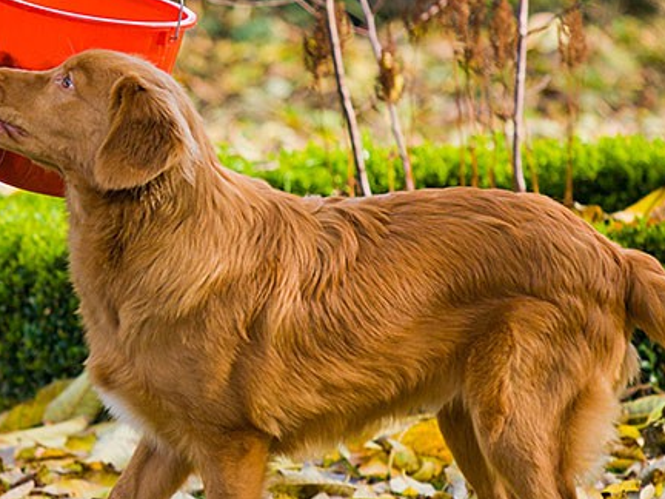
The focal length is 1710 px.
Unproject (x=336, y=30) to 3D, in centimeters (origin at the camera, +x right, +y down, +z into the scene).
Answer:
(1, -66, 512)

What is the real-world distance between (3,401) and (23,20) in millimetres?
2257

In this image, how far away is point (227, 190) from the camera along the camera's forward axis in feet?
11.6

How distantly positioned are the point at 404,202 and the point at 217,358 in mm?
575

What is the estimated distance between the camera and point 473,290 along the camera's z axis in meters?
3.56

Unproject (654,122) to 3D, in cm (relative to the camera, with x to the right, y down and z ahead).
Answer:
(158, -63, 854)

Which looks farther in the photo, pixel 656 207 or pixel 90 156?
pixel 656 207

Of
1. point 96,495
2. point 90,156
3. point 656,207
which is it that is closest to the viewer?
point 90,156

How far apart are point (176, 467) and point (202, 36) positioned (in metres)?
7.04

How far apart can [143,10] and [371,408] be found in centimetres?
99

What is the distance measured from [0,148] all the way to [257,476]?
0.86 meters

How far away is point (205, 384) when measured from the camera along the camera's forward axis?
3.38m

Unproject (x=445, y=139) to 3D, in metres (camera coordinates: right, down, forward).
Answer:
(0.48, -0.47, 7.26)

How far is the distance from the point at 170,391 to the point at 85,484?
117 cm

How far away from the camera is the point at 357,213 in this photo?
367 centimetres

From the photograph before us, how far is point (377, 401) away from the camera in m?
3.61

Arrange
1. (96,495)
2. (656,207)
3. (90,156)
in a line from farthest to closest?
(656,207)
(96,495)
(90,156)

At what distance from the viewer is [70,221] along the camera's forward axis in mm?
3582

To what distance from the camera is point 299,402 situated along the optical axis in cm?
350

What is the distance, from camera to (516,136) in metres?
5.05

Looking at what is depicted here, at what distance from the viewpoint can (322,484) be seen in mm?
4399

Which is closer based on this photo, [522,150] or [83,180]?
[83,180]

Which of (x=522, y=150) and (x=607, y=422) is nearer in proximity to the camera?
(x=607, y=422)
